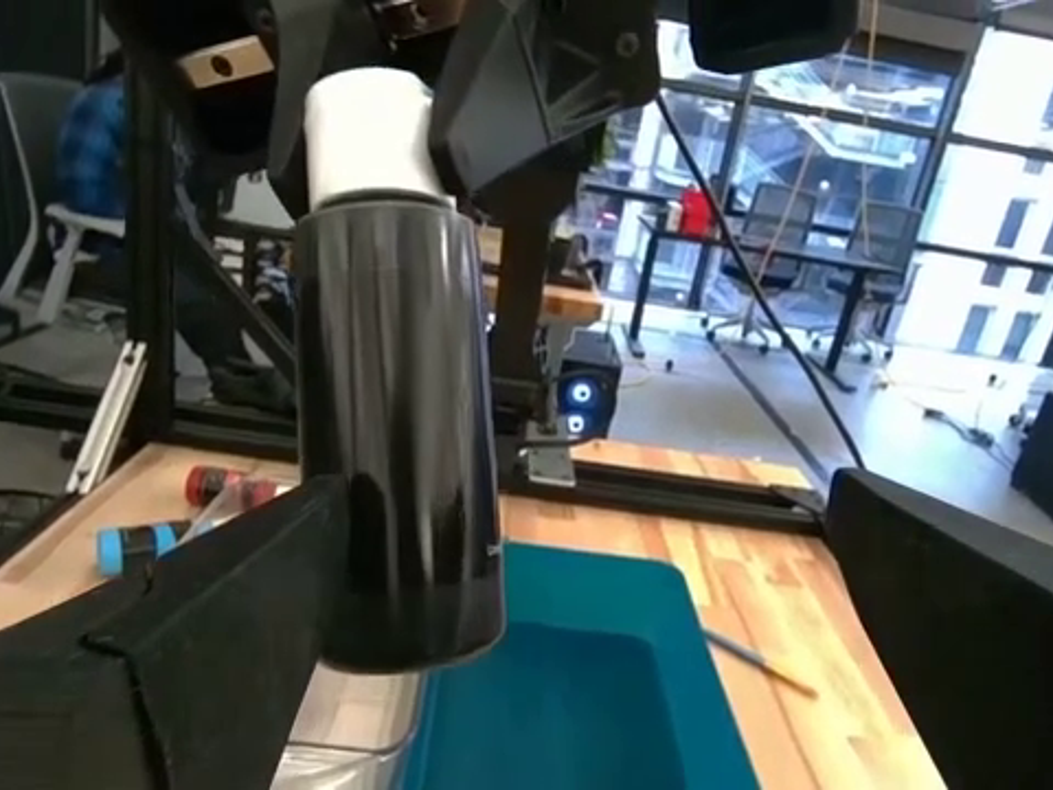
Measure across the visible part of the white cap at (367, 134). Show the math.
Real size ≈ 2.1 cm
Endpoints: (305, 141), (426, 129)
Size in the image = √((426 - 305)² + (141 - 129)²) = 122 px
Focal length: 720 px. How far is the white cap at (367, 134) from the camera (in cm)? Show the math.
Depth = focal length × real size / size in the image = 720 × 2.1 / 122 = 12.4 cm
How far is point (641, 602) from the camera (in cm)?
56.1
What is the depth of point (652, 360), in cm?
410.5
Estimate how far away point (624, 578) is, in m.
0.555
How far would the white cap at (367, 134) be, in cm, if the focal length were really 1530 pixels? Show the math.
Depth = focal length × real size / size in the image = 1530 × 2.1 / 122 = 26.3 cm
